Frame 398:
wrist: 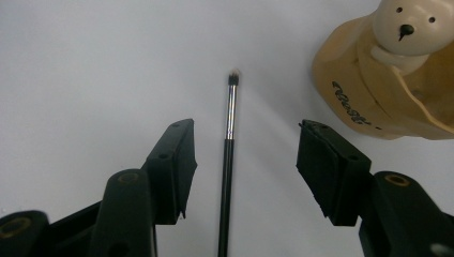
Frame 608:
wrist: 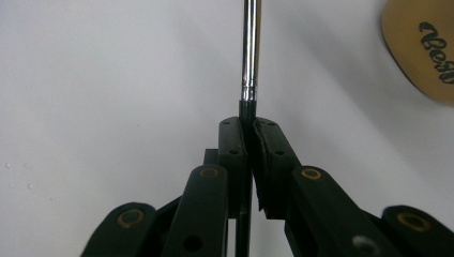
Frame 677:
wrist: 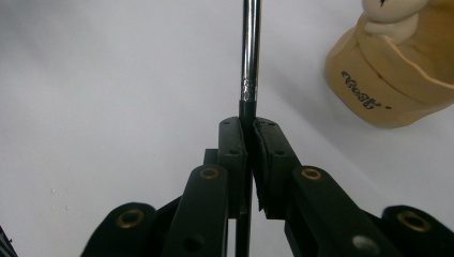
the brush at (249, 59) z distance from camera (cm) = 7.7
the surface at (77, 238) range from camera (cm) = 19.8
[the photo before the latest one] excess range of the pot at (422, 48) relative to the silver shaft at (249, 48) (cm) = 3.2
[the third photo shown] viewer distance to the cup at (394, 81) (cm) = 12.8
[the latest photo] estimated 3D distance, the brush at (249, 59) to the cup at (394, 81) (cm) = 10.0
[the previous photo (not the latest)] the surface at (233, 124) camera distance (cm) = 8.9
